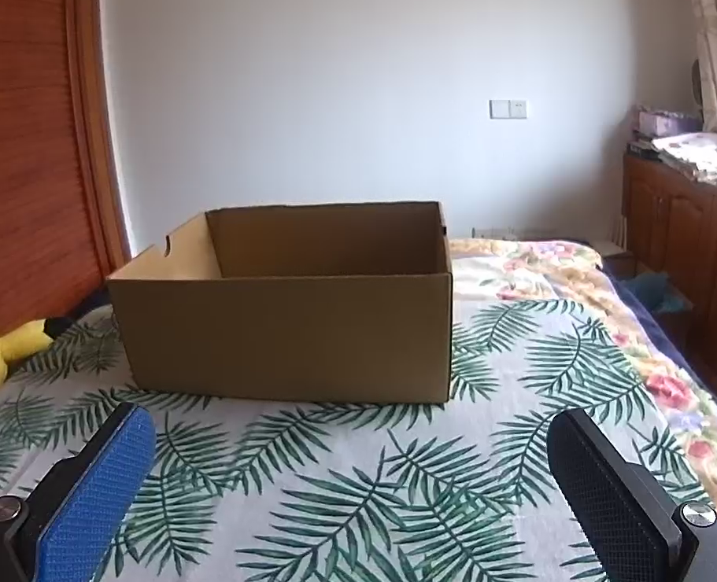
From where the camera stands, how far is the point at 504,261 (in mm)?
1384

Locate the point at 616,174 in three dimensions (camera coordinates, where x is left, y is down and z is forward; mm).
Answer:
(-1249, -546, 2058)

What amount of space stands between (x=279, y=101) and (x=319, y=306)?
6.376 ft

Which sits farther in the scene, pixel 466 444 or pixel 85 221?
pixel 85 221

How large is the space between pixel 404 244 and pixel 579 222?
1.912m

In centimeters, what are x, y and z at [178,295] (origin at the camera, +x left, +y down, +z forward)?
(15.2, 0.5, 39.0)

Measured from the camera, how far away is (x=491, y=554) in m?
0.260

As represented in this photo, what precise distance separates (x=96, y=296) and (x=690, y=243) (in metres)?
1.984

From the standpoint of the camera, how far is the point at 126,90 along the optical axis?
2.096 meters

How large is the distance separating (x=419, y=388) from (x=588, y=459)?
0.320 metres

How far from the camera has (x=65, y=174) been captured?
1.163 m

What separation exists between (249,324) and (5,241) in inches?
36.92

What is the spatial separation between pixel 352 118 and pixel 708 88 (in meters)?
1.598

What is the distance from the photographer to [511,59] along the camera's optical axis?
75.06 inches

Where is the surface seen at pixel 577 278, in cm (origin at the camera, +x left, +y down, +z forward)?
(-59.9, -2.9, 123.6)

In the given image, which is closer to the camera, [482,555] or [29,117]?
[482,555]

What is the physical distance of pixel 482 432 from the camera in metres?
0.371

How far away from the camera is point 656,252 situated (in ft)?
5.843

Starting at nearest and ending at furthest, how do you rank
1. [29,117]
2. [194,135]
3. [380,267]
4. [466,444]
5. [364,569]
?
[364,569] < [466,444] < [380,267] < [29,117] < [194,135]

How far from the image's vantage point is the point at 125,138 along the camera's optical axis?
7.223 ft

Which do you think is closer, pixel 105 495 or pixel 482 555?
pixel 105 495

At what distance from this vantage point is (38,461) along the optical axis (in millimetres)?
340

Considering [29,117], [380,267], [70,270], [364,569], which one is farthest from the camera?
[70,270]
